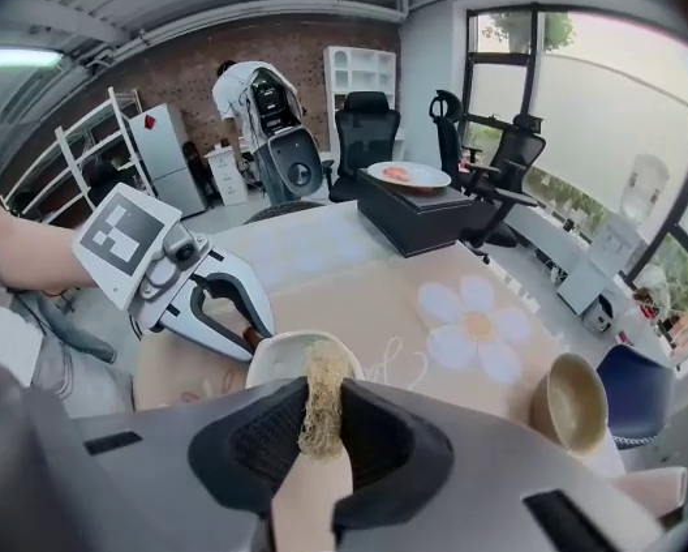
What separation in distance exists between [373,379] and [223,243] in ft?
1.277

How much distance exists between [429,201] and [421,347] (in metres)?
0.210

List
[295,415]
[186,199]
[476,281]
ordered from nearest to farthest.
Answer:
[295,415] < [476,281] < [186,199]

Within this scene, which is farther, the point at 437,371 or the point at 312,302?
the point at 312,302

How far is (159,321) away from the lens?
0.126 m

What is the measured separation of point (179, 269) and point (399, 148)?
3.457 meters

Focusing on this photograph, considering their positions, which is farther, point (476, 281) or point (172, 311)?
point (476, 281)

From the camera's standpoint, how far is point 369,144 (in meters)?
1.423

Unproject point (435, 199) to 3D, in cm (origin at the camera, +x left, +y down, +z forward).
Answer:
(-14.6, -12.1, 28.9)

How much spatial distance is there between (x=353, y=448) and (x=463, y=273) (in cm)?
31.2

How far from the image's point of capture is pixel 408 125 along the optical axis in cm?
254.4

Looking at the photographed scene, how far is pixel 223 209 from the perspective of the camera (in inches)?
92.68

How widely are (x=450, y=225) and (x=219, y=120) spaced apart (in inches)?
124.93

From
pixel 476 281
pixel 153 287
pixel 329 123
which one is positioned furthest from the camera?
pixel 329 123

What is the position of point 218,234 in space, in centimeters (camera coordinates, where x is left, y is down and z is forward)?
(29.4, -10.1, 40.6)

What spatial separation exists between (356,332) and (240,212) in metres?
2.571

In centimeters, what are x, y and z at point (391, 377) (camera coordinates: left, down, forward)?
(-5.3, 11.0, 19.8)

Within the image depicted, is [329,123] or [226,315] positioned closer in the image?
[226,315]

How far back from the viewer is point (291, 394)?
0.272 feet

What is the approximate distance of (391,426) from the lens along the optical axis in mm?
64

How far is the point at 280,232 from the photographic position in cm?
39.7

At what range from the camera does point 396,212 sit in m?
0.316

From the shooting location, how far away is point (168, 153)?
5.222 feet
